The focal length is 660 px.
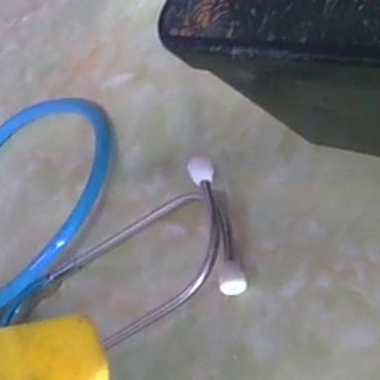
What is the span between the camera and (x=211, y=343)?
28.3cm

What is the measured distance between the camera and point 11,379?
163mm

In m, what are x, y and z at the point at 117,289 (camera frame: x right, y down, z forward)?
(-0.035, 0.050, 0.340)

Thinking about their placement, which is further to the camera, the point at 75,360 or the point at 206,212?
the point at 206,212

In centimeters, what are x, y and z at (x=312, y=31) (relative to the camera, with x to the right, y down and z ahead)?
(3.4, -4.3, 18.1)

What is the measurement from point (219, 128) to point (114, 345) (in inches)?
4.62

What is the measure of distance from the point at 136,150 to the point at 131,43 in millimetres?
80

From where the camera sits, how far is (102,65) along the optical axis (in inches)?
16.91

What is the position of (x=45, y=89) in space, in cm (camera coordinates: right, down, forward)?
(-9.6, -6.8, 47.2)

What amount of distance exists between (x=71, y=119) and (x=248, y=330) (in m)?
0.213

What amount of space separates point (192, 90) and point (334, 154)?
0.357 ft

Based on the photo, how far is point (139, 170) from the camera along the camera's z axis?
363 millimetres

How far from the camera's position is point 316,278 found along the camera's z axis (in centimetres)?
25.5

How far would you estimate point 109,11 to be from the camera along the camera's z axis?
1.472 ft

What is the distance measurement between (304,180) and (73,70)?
227 mm

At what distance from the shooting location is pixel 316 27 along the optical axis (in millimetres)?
181

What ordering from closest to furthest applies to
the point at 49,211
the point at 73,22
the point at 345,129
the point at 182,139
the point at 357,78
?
the point at 357,78, the point at 345,129, the point at 182,139, the point at 49,211, the point at 73,22

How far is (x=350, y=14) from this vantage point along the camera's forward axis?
173 mm

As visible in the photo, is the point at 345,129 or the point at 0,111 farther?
the point at 0,111

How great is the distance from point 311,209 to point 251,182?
3.9 centimetres

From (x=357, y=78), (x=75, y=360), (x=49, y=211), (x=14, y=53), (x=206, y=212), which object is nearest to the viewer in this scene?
(x=75, y=360)

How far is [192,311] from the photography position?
0.297 meters

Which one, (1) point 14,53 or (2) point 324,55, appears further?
(1) point 14,53
